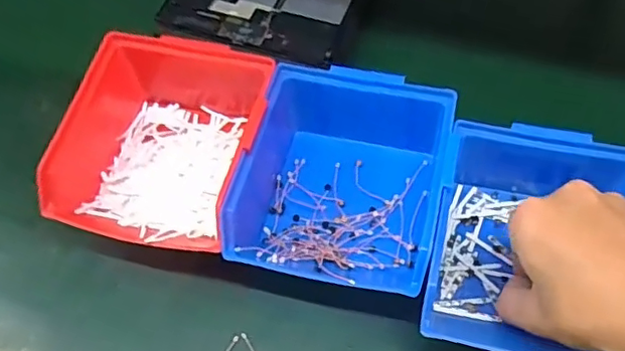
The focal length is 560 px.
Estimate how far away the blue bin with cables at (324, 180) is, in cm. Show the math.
Edges: (356, 70), (317, 282)
Actual size ~ 14.0 cm
Size in the image = sqrt((356 - 317)**2 + (282 - 70)**2) = 216 px
Depth = focal length * actual size / size in the image = 560 * 14.0 / 216 = 36.3 cm
